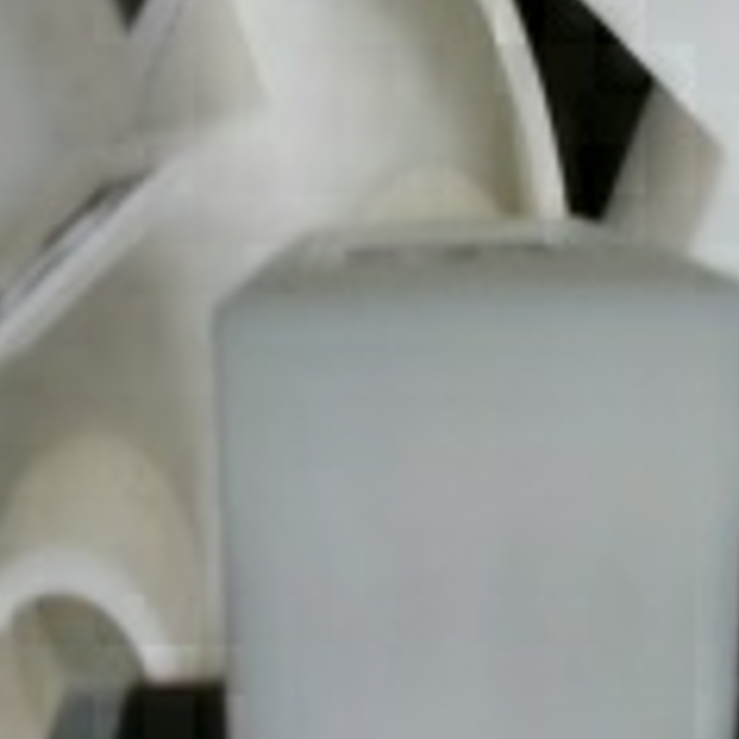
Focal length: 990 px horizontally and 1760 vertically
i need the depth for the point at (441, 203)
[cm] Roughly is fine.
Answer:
~14 cm
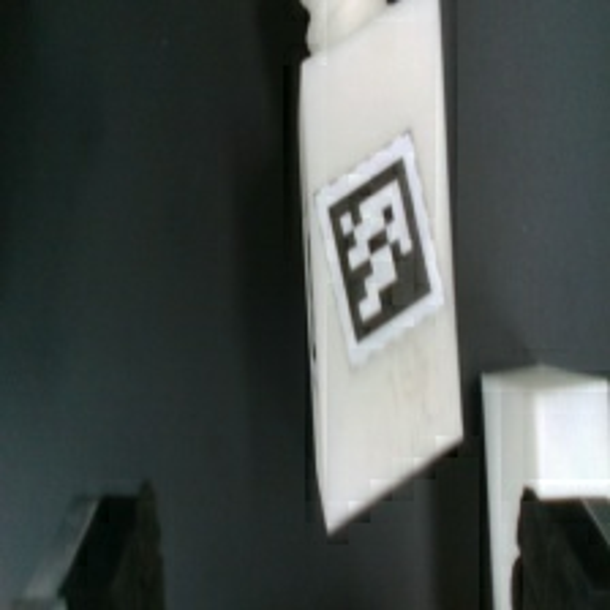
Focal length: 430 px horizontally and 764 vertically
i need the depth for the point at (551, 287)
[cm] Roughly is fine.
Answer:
~14 cm
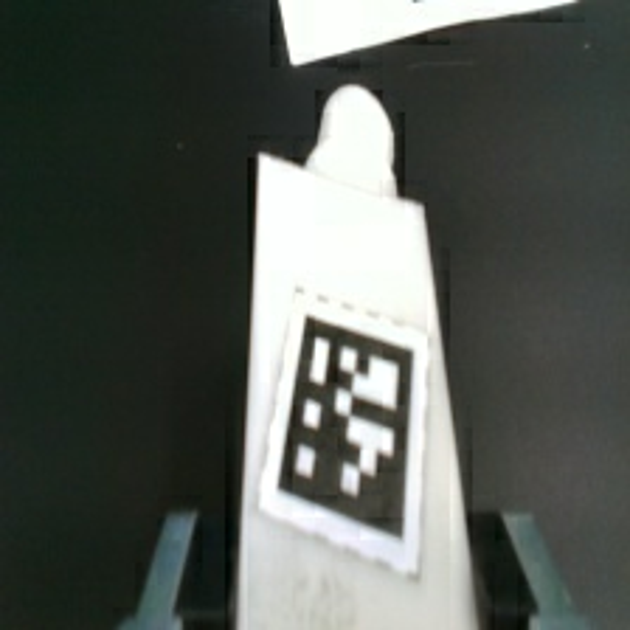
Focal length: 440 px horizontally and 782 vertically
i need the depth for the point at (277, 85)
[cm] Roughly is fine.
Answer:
~16 cm
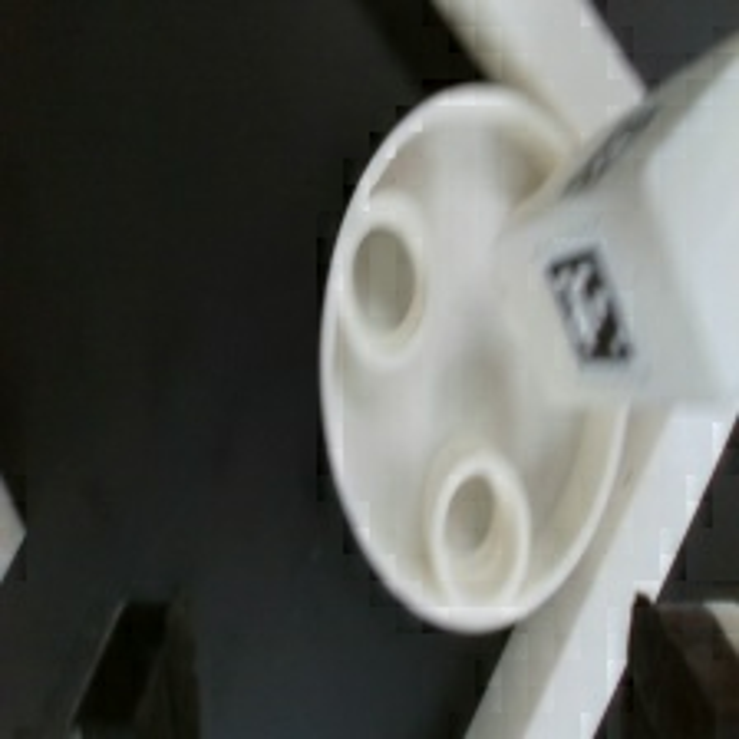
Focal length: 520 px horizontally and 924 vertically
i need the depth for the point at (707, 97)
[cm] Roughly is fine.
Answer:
~11 cm
